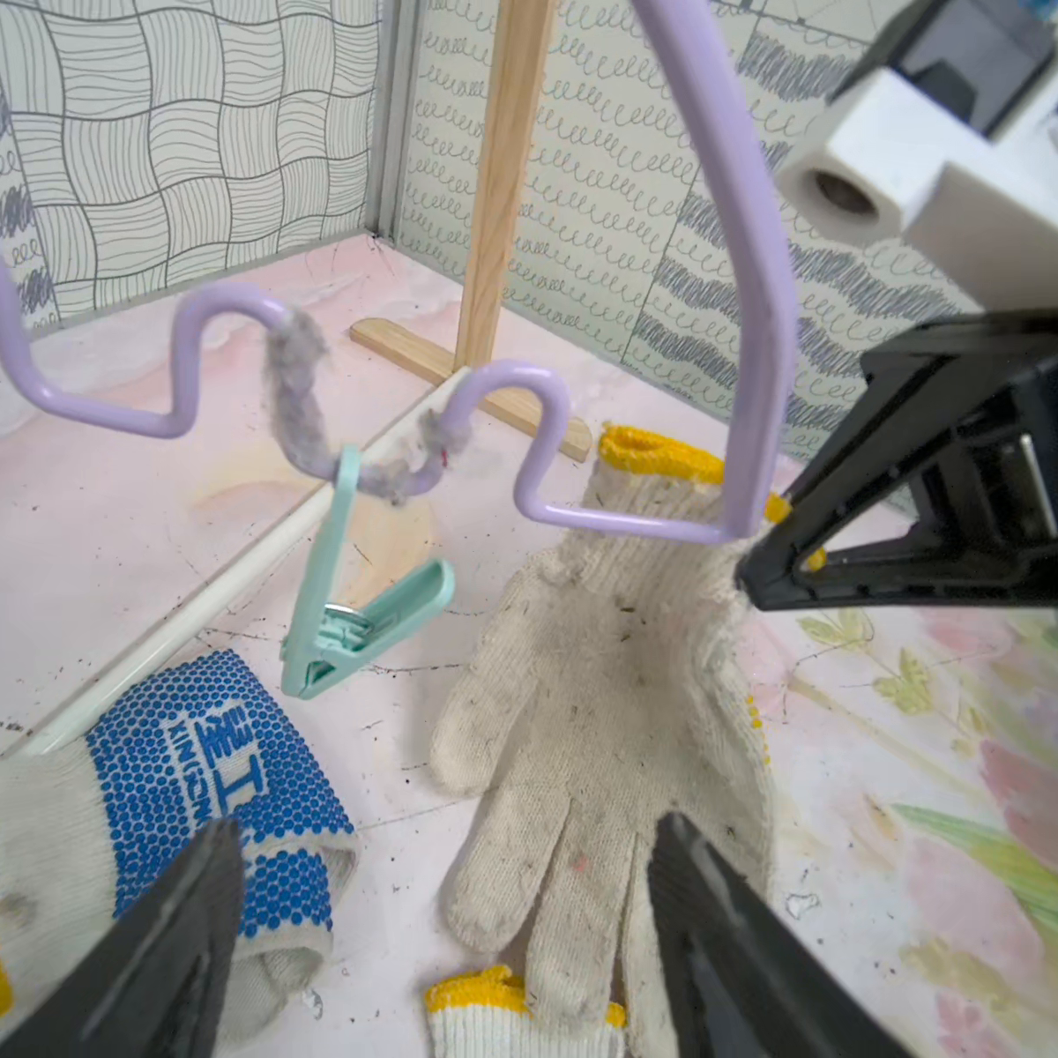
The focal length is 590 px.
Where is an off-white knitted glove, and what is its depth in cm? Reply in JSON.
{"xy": [594, 718], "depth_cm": 24.9}
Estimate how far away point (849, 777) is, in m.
0.314
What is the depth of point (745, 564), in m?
0.180
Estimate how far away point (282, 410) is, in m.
0.104
